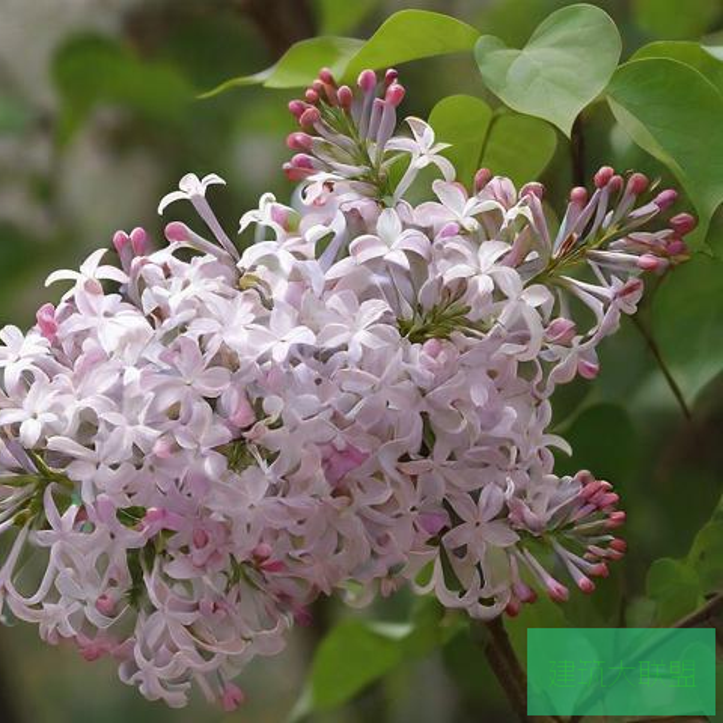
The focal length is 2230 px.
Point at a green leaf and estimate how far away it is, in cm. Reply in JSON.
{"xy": [365, 54], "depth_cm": 41.5}
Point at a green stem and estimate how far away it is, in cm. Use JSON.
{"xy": [663, 366], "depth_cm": 44.3}
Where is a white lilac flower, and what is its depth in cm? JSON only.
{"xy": [265, 408], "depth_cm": 35.9}
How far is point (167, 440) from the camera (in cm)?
36.0
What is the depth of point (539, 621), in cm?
42.6
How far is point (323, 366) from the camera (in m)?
0.361
